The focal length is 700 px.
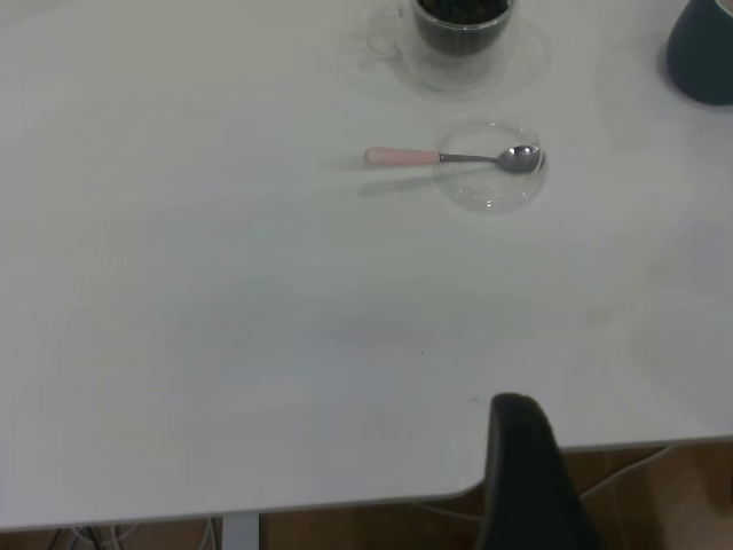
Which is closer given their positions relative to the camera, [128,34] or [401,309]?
[401,309]

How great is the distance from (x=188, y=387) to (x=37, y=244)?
170 mm

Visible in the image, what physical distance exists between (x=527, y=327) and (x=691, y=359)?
0.370 ft

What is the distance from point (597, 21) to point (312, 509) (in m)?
0.481

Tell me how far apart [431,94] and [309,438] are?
1.006 feet

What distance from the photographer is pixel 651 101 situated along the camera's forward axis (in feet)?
1.937

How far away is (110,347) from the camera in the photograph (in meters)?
0.498

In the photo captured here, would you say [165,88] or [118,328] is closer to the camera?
[118,328]

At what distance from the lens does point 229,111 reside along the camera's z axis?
589 mm

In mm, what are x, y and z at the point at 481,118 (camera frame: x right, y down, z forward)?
(89, -137, 584)

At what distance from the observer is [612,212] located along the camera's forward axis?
544mm

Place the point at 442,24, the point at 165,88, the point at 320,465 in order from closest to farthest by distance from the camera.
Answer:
1. the point at 320,465
2. the point at 442,24
3. the point at 165,88

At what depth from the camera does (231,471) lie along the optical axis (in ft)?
1.511

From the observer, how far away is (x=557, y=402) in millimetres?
478

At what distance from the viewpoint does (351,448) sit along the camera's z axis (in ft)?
1.529

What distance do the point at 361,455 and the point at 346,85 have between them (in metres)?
0.315

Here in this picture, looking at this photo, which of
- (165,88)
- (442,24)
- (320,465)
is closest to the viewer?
(320,465)

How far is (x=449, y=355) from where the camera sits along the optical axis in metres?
0.493

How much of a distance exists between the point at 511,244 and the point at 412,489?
19.7 cm

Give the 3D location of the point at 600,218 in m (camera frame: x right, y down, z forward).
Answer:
(0.174, -0.050, 0.542)

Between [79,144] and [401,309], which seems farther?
[79,144]

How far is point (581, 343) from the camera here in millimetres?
497

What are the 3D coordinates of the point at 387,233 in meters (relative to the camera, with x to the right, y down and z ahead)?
(0.010, -0.039, 0.538)
